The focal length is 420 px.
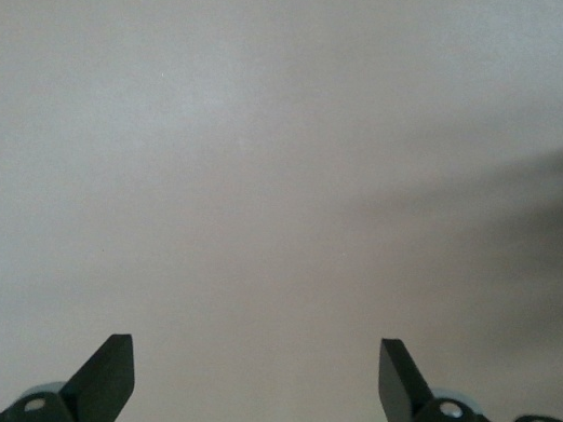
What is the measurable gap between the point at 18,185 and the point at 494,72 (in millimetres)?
670

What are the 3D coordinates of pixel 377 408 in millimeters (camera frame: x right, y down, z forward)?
(147, 302, 640)

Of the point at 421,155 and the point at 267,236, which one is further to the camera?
the point at 267,236

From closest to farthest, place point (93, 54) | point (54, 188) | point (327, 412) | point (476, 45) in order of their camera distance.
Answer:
point (476, 45) → point (93, 54) → point (54, 188) → point (327, 412)

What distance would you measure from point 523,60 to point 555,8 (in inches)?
2.69

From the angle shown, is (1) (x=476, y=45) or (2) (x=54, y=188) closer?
(1) (x=476, y=45)

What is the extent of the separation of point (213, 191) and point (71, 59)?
26.0cm

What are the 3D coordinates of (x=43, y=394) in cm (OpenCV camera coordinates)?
(-6.9, 5.3, 12.1)

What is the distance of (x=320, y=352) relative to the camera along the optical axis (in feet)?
2.057

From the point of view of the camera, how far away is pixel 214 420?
0.669 metres

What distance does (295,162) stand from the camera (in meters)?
0.566

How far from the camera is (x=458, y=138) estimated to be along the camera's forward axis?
0.541 meters

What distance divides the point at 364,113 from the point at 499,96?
6.73 inches

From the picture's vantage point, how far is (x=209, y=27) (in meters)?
0.535

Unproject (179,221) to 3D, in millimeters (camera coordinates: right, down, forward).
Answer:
(-145, 15, 598)

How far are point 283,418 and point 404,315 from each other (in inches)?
9.92

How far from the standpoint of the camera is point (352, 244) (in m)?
0.585

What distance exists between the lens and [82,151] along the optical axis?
1.925ft

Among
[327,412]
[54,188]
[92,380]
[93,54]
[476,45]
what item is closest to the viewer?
[92,380]

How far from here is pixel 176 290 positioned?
2.045 ft

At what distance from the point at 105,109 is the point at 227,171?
18.8 cm

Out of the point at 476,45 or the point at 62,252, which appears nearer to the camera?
the point at 476,45

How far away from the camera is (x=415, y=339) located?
61.0 centimetres
